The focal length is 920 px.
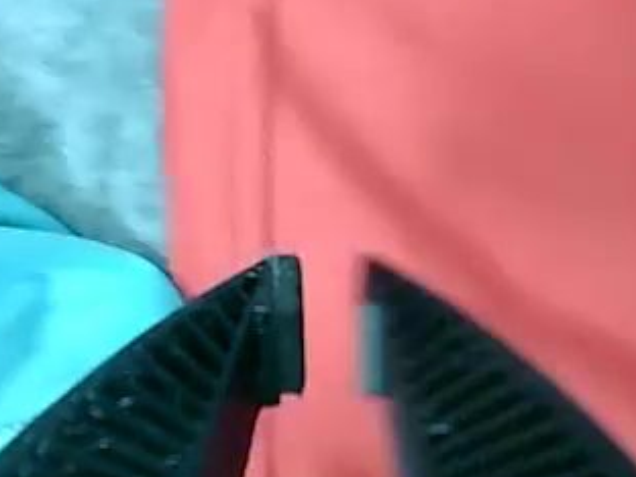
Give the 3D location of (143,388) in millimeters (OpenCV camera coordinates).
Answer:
(-19, 16, 104)

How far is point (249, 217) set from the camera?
0.562ft

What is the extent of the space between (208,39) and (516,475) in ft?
0.33

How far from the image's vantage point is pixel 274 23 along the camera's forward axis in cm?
16.3

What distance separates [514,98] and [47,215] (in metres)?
0.09

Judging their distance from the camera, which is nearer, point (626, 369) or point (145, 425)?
point (145, 425)

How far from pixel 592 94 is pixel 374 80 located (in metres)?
0.04

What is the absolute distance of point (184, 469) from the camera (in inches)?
3.66

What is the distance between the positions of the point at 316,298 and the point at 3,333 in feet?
0.18

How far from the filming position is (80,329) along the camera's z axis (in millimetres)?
174

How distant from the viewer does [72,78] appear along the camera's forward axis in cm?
17.1

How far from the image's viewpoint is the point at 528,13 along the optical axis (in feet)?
0.54

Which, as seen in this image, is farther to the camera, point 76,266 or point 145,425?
point 76,266

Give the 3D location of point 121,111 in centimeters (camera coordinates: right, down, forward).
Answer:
(-3.7, -2.4, 17.2)

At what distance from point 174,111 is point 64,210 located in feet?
0.10

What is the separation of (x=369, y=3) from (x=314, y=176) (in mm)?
33

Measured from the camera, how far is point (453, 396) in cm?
10.2

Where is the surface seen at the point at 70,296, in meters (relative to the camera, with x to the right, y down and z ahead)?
(-0.045, 0.010, 0.173)

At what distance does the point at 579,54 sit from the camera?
0.17 meters

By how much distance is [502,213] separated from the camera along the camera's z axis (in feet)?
0.57

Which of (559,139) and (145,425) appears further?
(559,139)
